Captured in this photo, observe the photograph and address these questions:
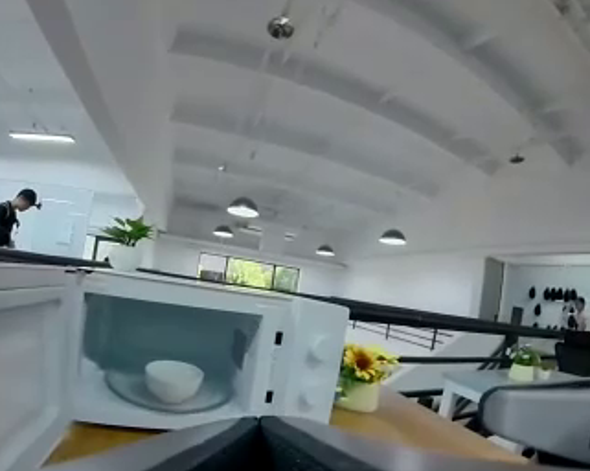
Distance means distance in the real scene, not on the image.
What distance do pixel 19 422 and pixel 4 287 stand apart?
16.3 cm

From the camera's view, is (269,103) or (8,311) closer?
(8,311)

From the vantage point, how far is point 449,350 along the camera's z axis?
3.705 metres

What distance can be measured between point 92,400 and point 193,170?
5.543 meters

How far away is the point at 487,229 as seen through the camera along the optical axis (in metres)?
4.973

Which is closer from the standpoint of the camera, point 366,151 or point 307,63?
point 307,63

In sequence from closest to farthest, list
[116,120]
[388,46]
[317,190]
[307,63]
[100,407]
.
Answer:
[100,407], [116,120], [388,46], [307,63], [317,190]

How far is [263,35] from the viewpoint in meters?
2.897

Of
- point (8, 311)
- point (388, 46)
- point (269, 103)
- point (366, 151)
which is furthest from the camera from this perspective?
point (366, 151)

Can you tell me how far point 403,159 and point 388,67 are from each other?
202.6 centimetres

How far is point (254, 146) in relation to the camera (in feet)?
15.479

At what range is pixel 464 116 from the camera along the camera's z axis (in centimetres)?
365.7

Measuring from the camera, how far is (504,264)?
18.342 ft

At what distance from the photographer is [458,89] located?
3.185 meters

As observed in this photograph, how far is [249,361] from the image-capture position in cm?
45.0

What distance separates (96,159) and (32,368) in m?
5.349

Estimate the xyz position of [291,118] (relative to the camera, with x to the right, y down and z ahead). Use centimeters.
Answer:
(-3.1, -178.7, 420.0)

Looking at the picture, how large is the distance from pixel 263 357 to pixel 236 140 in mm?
4627

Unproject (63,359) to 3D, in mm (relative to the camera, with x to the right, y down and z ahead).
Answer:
(-310, 158, 270)

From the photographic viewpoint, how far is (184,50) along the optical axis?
2.913 metres

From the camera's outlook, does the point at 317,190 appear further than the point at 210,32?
Yes

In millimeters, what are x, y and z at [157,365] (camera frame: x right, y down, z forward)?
(-235, 219, 403)

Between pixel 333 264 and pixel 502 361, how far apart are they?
4998 millimetres
